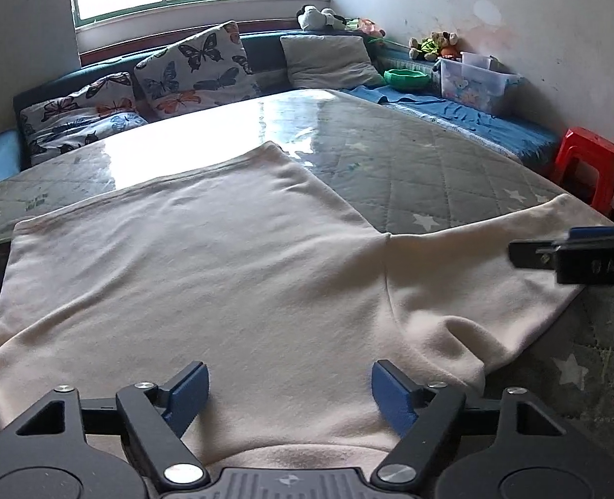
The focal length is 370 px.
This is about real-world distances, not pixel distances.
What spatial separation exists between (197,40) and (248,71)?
35.0cm

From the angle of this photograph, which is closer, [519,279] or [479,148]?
[519,279]

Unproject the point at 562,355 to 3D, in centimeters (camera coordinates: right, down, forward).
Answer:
(15.3, 5.9, 17.2)

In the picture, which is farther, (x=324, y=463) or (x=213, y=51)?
(x=213, y=51)

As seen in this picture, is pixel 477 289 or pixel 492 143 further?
pixel 492 143

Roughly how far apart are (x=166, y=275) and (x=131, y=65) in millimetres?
1957

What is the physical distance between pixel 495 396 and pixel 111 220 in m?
0.317

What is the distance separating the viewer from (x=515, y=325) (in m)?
0.187

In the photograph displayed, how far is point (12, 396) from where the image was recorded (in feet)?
0.473

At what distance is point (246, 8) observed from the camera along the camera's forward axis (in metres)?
2.444

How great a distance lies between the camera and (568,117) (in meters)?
1.538

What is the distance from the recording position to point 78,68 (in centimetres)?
159.3

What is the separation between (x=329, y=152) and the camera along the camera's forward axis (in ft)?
1.308

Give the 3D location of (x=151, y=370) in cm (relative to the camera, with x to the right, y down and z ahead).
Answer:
(-7.9, 6.1, 16.8)

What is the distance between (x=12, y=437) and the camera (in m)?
0.055

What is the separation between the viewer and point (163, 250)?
25.1cm

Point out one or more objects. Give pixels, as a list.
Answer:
- clear bin [476, 82]
- glass-covered table [461, 166]

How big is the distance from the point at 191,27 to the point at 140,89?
1.011 m
